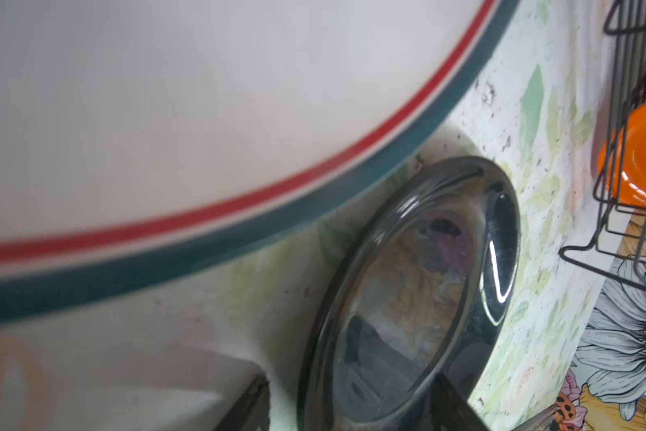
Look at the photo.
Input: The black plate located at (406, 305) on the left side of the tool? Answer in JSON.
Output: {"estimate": false}
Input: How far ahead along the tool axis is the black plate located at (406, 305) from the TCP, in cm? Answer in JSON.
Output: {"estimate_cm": 3.3}
